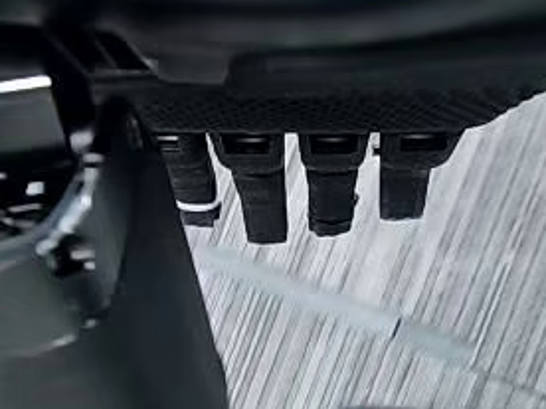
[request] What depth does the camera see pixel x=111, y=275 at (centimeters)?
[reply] 5.7 cm
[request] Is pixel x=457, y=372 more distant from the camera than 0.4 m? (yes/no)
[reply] yes
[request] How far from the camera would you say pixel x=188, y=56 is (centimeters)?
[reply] 5.7 cm
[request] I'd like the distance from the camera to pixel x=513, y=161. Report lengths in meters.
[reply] 0.564 m
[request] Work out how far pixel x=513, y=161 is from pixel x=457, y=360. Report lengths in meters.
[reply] 0.193 m
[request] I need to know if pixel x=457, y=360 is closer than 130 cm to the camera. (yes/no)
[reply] yes
